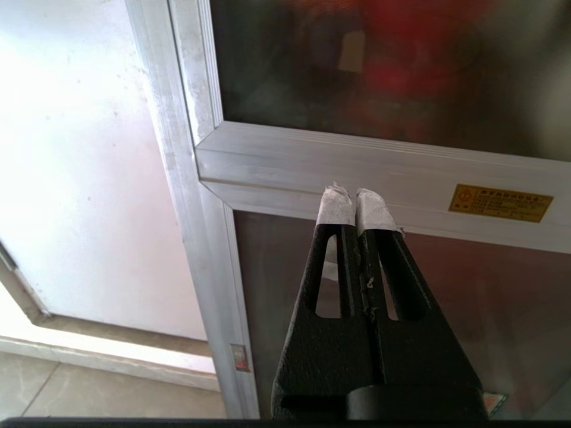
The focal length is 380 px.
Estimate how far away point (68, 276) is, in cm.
95.8
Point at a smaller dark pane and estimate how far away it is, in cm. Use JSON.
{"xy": [503, 321], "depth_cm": 48.2}
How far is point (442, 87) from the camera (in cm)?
31.3
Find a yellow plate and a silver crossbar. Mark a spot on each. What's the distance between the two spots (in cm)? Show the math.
Yellow plate: pixel (500, 203), depth ~ 36.8 cm
Silver crossbar: pixel (414, 179), depth ~ 36.8 cm
Gap across the image ~ 8.7 cm
Depth gap = 36.8 - 36.8 = 0.0 cm
Distance = sqrt(gap across the image**2 + depth gap**2) = sqrt(8.7**2 + 0.0**2) = 8.7 cm
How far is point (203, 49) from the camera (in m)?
0.317
